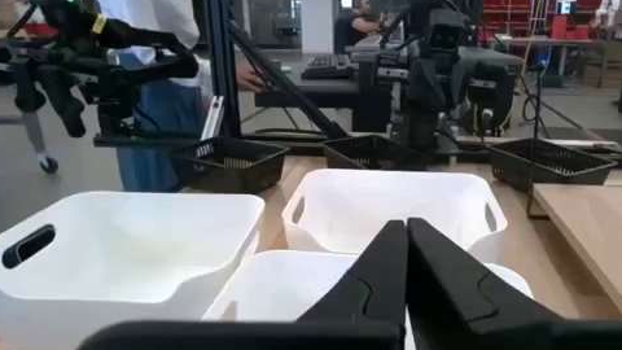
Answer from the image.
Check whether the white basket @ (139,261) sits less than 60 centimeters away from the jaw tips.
yes
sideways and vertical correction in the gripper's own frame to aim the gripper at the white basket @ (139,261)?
left: 25.5 centimeters, down: 20.1 centimeters
